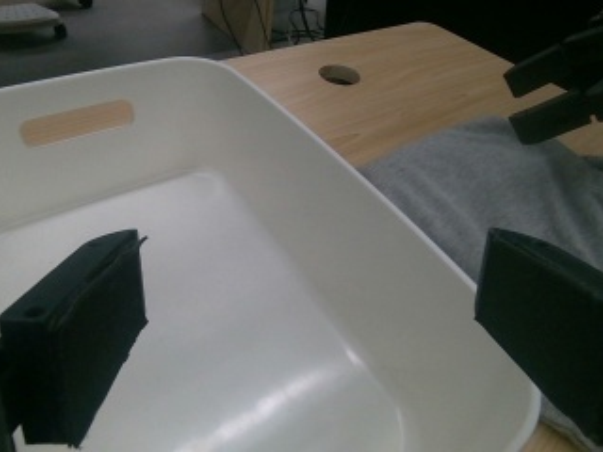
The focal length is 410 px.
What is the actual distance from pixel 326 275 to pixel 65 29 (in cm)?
195.7

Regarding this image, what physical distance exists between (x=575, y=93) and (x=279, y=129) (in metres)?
0.231

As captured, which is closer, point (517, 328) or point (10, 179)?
point (517, 328)

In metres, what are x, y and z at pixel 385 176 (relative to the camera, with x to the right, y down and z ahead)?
(0.065, -0.039, 0.328)

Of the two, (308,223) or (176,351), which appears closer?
(176,351)

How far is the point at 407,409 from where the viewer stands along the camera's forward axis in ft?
0.750

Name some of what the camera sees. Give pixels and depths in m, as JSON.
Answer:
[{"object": "garment", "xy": [507, 198], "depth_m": 0.336}]

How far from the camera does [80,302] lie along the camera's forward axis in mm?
65

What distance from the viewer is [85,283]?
6.8 cm

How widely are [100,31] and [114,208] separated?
184.3 cm

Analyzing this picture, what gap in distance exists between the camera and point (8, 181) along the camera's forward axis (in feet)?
0.807

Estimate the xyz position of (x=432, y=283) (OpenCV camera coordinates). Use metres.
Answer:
(0.059, 0.026, 0.193)

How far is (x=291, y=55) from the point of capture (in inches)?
19.82

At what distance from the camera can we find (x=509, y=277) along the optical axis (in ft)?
0.288

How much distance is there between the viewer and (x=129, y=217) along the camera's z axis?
0.954ft

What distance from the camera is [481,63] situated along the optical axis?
0.560 metres

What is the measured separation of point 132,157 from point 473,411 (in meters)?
0.263

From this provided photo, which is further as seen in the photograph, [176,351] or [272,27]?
[272,27]
